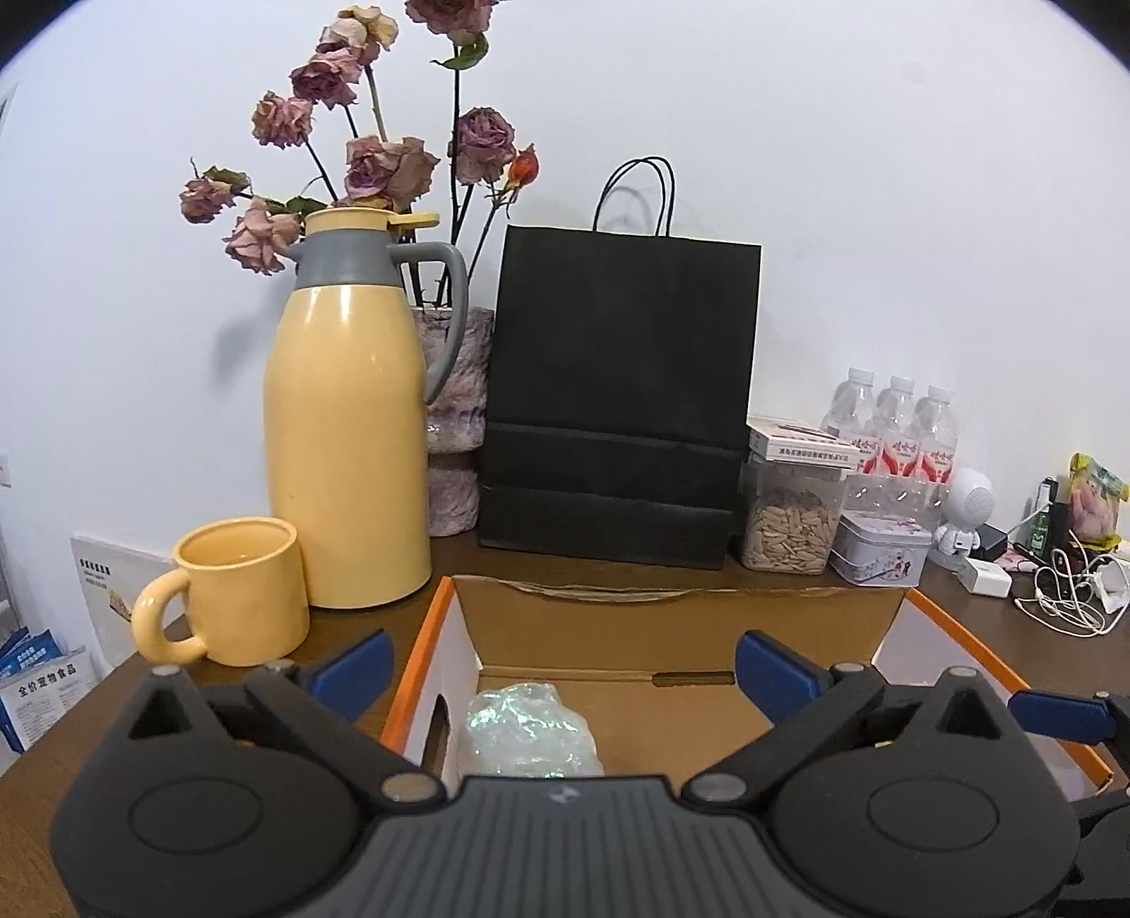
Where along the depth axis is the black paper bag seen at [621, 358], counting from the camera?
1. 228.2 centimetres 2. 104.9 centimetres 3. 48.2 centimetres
3.
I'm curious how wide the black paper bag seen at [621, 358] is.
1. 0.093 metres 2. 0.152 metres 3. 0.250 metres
3.
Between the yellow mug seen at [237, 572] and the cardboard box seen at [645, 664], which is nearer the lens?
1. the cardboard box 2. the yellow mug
2.
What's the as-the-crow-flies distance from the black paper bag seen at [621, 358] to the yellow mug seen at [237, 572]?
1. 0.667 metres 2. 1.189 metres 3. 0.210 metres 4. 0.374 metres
4.
